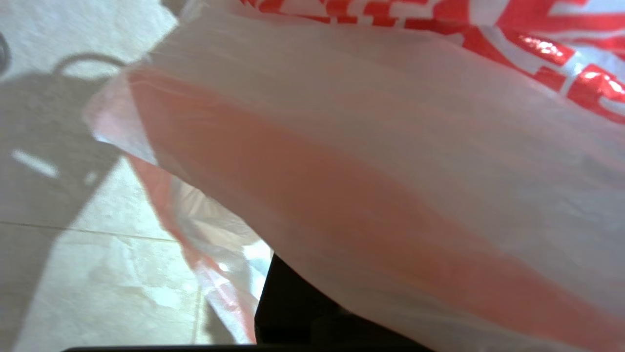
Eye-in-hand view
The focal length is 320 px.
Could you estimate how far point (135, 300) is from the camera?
419 millimeters
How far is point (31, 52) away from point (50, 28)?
30 millimeters
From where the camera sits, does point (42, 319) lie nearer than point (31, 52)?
Nope
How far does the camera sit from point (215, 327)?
452 millimeters
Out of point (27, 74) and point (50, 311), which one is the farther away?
Point (50, 311)
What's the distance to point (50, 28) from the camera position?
296 millimeters
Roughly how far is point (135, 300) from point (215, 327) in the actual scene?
114 millimeters
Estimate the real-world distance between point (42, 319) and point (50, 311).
16 millimeters
